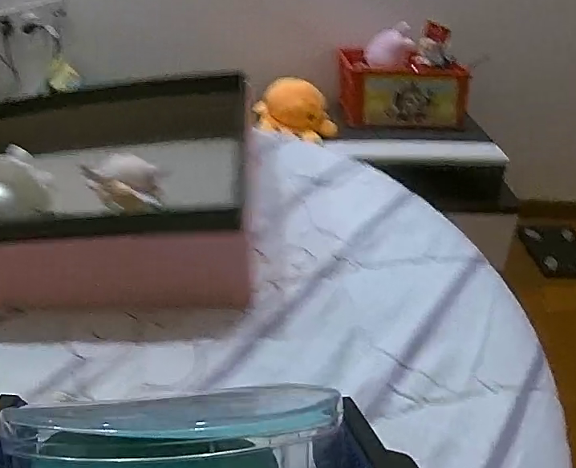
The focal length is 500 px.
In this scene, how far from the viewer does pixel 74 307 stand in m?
0.248

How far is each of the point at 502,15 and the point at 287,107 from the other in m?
0.771

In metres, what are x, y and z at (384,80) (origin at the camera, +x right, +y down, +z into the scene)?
(0.248, -0.372, 1.163)

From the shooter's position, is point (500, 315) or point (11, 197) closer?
point (500, 315)

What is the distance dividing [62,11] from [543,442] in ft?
4.683

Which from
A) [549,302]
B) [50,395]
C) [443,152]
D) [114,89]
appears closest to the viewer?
[50,395]

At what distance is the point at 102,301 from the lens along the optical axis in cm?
24.6

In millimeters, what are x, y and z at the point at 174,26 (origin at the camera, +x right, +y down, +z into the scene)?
(-284, -572, 1248)

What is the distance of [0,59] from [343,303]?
4.613 ft

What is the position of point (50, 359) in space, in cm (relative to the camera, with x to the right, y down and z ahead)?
(-11.5, 6.1, 21.7)

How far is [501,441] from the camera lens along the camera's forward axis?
18.0cm

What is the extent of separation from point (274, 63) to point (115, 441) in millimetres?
1355

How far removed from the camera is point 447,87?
1.173 metres

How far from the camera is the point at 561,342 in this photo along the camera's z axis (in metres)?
1.151

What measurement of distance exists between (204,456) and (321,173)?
0.298m

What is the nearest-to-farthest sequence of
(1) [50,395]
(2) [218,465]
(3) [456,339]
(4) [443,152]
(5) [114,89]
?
(2) [218,465]
(1) [50,395]
(3) [456,339]
(5) [114,89]
(4) [443,152]

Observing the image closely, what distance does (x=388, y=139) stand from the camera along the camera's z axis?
3.814 ft

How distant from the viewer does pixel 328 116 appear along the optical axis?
1.269 metres

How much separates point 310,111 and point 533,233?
3.023ft

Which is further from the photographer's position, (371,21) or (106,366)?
(371,21)

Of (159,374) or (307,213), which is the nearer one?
(159,374)

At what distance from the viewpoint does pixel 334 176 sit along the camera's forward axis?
14.29 inches

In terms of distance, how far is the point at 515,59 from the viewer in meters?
1.349
